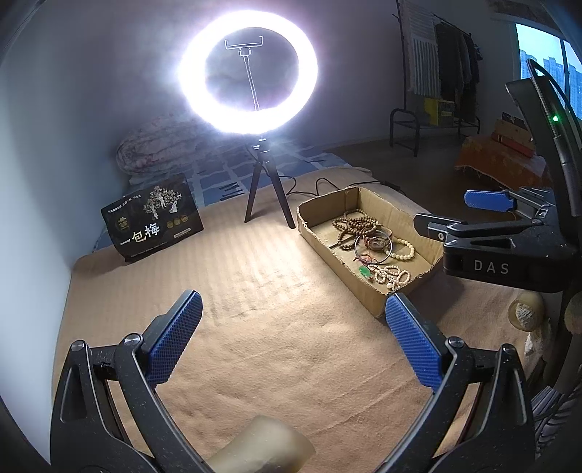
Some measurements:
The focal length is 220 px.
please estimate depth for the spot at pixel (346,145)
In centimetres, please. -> 195.9 centimetres
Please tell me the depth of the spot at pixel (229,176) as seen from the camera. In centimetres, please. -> 83.2 centimetres
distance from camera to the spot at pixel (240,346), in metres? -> 0.284 metres
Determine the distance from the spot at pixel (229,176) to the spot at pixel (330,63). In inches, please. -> 57.1 inches
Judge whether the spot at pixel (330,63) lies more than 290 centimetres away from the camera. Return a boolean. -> false
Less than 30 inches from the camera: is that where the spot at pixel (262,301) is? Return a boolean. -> true
